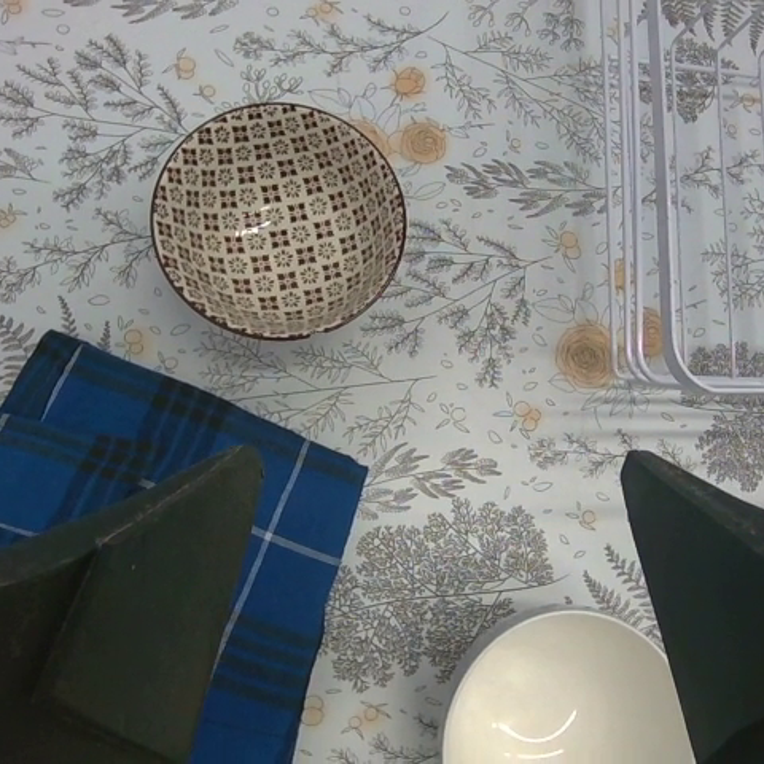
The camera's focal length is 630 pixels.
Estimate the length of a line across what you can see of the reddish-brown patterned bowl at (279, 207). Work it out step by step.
Physical size ≈ 11.6 cm
Edges: (152, 221), (405, 221)
Apparent size = 405 − 152 = 253 px
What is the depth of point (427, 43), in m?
0.380
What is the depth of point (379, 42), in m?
0.376
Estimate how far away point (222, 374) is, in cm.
33.7
